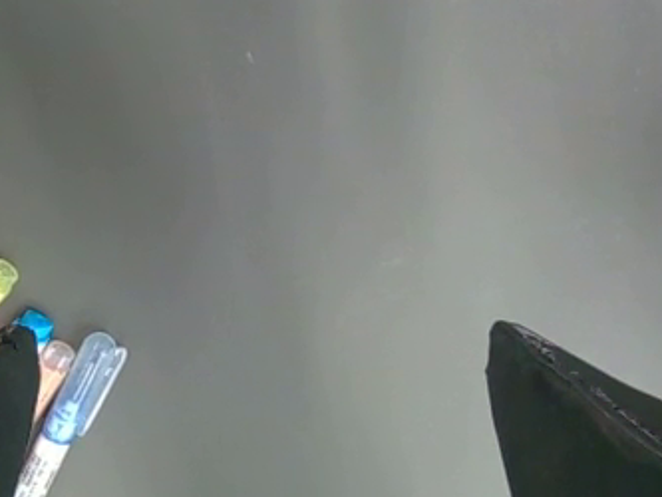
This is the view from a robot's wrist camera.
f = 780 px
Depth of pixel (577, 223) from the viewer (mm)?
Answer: 268
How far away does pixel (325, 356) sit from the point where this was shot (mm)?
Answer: 275
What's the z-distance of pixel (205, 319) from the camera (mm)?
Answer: 265
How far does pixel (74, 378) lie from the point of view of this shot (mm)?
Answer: 261
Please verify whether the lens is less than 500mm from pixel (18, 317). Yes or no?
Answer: yes
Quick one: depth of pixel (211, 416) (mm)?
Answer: 279
